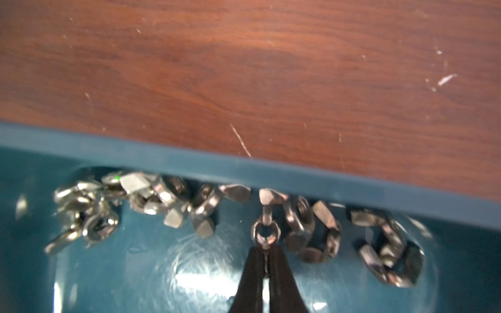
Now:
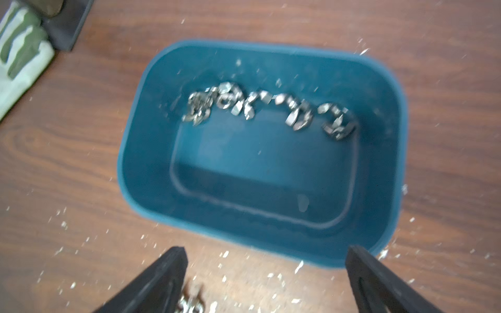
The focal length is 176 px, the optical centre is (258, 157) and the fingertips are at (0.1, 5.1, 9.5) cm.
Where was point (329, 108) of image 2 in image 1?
[375, 220]
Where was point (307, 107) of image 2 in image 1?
[329, 221]
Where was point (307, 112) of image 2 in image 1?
[330, 233]
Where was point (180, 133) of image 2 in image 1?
[64, 265]
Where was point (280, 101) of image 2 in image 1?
[267, 199]
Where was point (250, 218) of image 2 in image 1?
out of view
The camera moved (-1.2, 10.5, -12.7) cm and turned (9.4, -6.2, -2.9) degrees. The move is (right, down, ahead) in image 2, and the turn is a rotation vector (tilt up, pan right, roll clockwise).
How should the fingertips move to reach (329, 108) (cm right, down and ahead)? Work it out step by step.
Match in image 1: (375, 220)
Lens distortion: small
With the camera's turn undone = (375, 220) rotated by (-9.4, 6.2, 2.9) degrees = (412, 270)
Parallax in y = 270 − 108 = 162 px
Pixels from centre = 270 − 157 = 113 px
Depth = (focal length × move down − pixels from centre × move ahead) ÷ parallax = (176 × 10.5 − 113 × (-12.7)) ÷ 162 = (1848 − (-1435.1)) ÷ 162 = 3283.1 ÷ 162 = 20.3 cm
Right of the camera ≈ 8.3 cm
Down from the camera ≈ -5.3 cm
From the fingertips = (right, down, depth) − fingertips = (8.3, -5.3, 20.3) − (0.1, 5.1, 9.5) = (8.2, -10.4, 10.8) cm
Between the fingers? no
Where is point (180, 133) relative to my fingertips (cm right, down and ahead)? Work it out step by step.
Match in image 1: (64, 265)
Lens distortion: small
With the camera's turn undone = (64, 265) rotated by (-9.4, 6.2, 2.9) degrees = (78, 284)
Parallax in y = 284 − 133 = 151 px
Pixels from centre = 284 − 157 = 127 px
Depth = (focal length × move down − pixels from centre × move ahead) ÷ parallax = (176 × 10.5 − 127 × (-12.7)) ÷ 151 = (1848 − (-1612.9)) ÷ 151 = 3460.9 ÷ 151 = 22.9 cm
Right of the camera ≈ -10.1 cm
Down from the camera ≈ -2.9 cm
From the fingertips = (right, down, depth) − fingertips = (-10.1, -2.9, 22.9) − (0.1, 5.1, 9.5) = (-10.2, -8.0, 13.4) cm
Between the fingers? no
